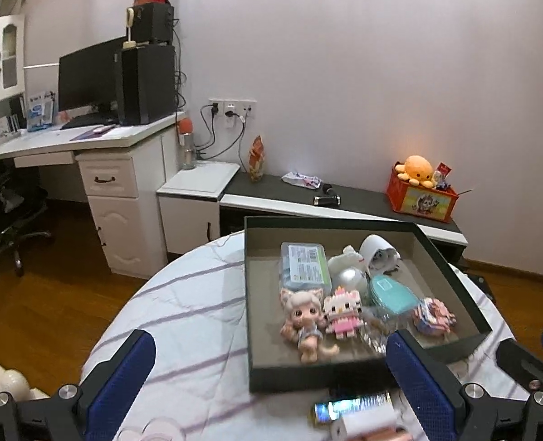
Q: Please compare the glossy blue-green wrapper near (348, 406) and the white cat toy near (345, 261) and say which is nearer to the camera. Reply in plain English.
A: The closer one is the glossy blue-green wrapper.
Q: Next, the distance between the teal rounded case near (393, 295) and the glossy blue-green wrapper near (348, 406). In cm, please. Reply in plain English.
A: Roughly 14.8 centimeters.
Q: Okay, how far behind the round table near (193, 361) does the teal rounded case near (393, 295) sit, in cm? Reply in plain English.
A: The gap is 5.4 centimeters.
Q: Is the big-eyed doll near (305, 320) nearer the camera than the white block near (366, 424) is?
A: No.
